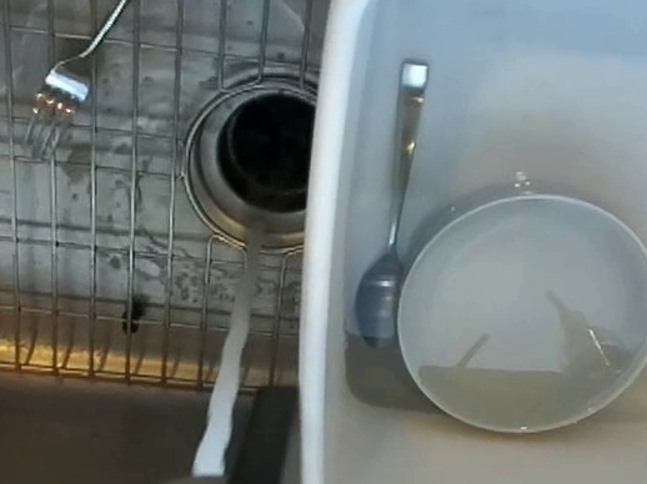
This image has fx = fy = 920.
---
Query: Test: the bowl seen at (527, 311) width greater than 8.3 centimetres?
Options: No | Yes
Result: Yes
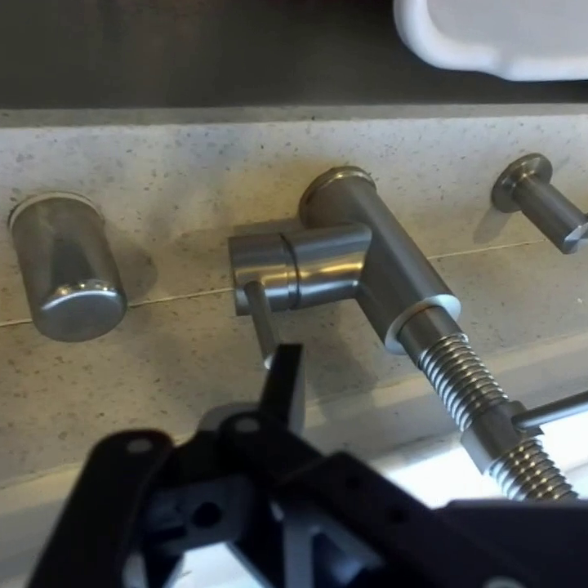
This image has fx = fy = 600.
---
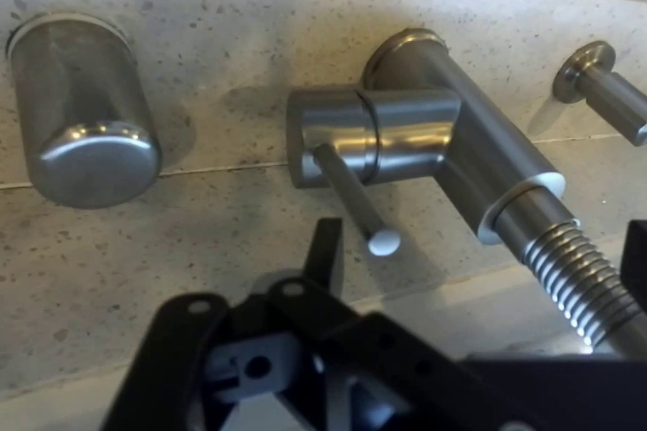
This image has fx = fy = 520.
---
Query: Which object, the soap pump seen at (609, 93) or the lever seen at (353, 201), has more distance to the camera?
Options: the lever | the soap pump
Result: the soap pump
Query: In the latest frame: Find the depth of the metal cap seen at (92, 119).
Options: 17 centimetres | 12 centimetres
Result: 17 centimetres
